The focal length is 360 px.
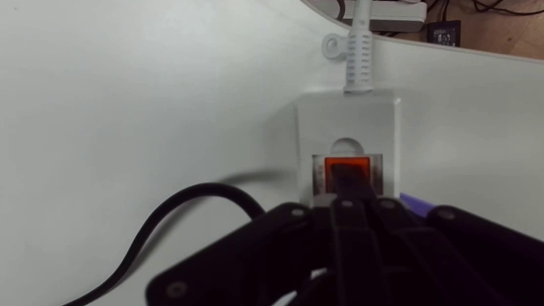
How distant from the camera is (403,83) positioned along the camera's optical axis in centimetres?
19.3

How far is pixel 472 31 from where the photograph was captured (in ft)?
2.79

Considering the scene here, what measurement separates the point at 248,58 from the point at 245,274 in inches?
5.52

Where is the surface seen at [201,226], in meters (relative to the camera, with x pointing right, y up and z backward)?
(-0.048, -0.050, -0.246)

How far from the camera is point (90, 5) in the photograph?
21.7 centimetres

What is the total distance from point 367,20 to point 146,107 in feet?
0.47

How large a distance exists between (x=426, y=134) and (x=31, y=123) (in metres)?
0.26

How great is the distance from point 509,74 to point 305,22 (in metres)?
0.11

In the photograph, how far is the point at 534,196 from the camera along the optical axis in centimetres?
19.7

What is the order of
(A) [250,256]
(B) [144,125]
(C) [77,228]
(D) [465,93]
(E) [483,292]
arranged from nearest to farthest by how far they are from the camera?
(E) [483,292] → (A) [250,256] → (D) [465,93] → (B) [144,125] → (C) [77,228]

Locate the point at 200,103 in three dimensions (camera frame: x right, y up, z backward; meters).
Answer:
(-0.044, 0.030, -0.220)

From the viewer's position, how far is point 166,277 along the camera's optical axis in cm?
9.0

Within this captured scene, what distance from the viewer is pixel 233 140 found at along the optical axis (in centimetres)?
22.3

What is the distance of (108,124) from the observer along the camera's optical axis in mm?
238

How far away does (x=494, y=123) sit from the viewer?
19.0 centimetres

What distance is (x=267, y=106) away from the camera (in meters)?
0.21

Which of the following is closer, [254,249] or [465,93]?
[254,249]

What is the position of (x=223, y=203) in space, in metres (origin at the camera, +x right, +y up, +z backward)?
(-0.032, -0.033, -0.237)

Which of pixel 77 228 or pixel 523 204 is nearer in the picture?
pixel 523 204

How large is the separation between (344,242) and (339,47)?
11.9 cm

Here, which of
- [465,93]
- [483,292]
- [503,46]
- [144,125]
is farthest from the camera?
[503,46]

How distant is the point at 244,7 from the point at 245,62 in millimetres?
30

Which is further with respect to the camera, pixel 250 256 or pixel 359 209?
pixel 359 209
